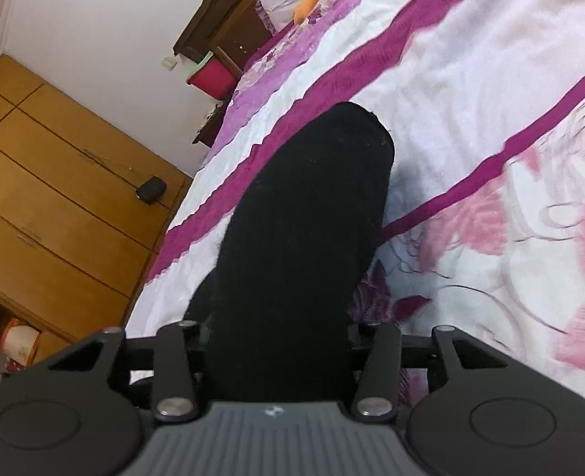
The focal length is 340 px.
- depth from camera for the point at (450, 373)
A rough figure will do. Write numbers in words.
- Seven centimetres.
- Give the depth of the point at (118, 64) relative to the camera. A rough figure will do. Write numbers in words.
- One hundred ninety-nine centimetres.
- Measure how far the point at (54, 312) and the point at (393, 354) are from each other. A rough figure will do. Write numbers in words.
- Two hundred seven centimetres.
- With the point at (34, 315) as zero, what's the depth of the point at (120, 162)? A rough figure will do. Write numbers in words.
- Eighty-three centimetres.
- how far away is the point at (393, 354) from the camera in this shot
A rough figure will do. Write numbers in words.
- Eight centimetres.
